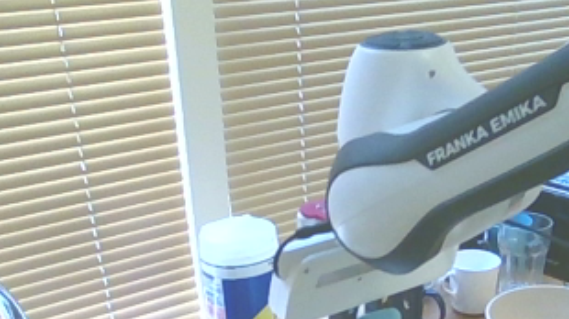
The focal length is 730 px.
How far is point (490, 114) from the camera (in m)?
0.425
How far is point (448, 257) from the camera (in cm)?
73.1
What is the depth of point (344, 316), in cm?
71.4
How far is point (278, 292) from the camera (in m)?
0.660
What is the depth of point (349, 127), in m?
0.596
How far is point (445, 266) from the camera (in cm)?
73.9
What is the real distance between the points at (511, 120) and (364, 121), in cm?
18.1
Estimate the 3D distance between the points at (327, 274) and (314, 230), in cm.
4.6
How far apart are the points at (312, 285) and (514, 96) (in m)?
0.288
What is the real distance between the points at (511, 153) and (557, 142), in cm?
2.7
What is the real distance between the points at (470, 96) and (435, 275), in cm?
23.6
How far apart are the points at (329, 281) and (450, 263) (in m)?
0.147
